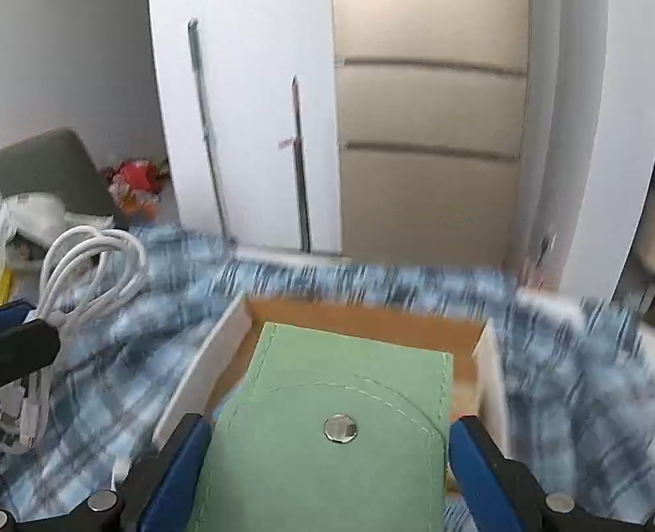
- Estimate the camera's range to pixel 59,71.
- 86.4 in
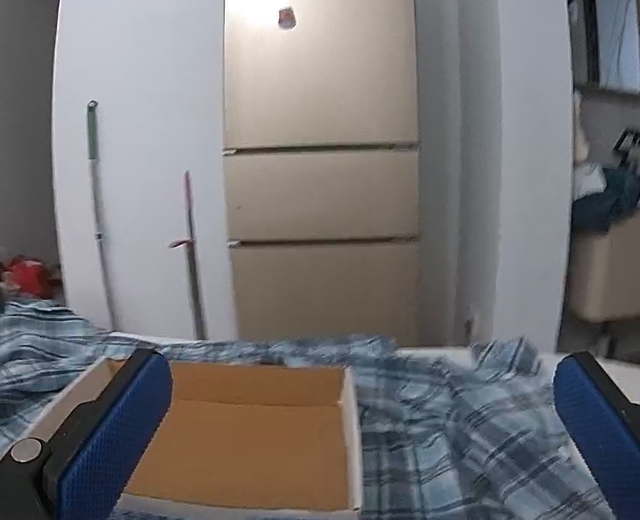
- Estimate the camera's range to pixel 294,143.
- 46.2 in
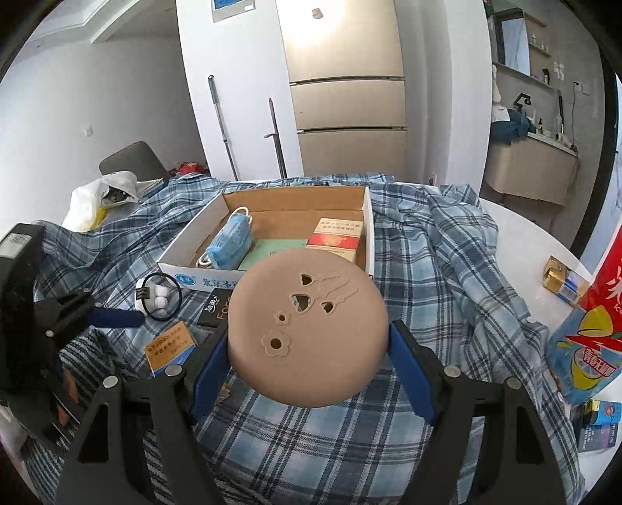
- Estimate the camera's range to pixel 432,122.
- 45.9 in
